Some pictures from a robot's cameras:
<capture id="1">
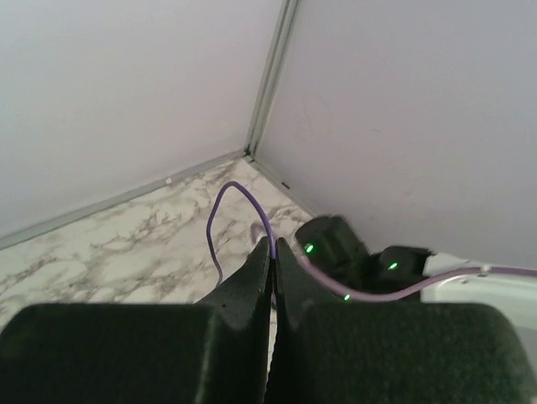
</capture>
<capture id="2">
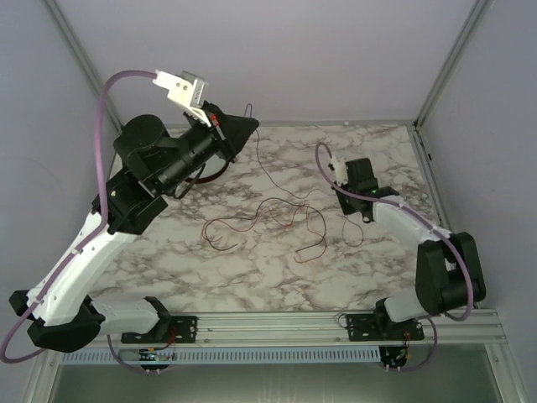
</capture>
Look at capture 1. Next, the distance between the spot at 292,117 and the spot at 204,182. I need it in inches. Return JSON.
{"estimate_in": 11.4}
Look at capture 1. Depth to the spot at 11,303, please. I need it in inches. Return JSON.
{"estimate_in": 23.4}
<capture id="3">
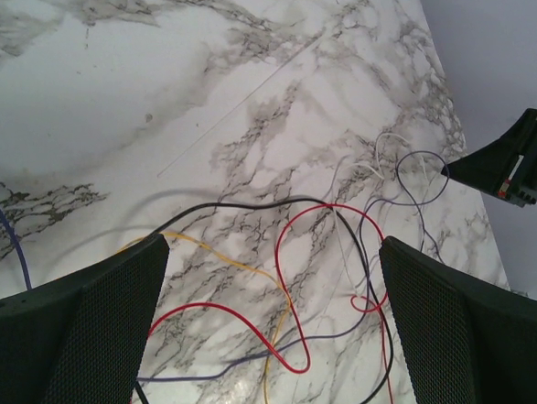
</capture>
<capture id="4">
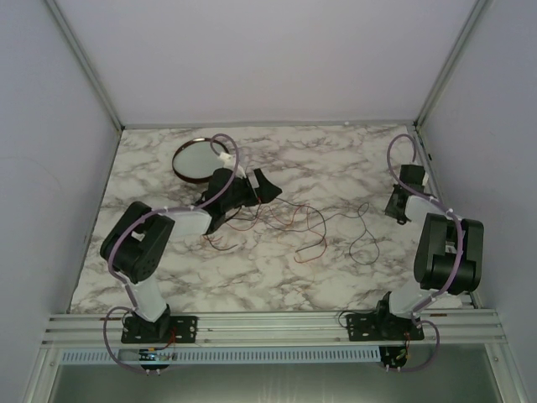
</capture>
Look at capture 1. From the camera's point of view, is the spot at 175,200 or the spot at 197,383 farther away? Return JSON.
{"estimate": "spot at 175,200"}
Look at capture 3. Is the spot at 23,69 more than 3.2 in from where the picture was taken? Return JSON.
{"estimate": true}
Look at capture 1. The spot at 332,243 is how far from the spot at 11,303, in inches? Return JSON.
{"estimate_in": 21.1}
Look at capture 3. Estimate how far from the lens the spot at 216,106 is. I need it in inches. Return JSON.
{"estimate_in": 10.0}
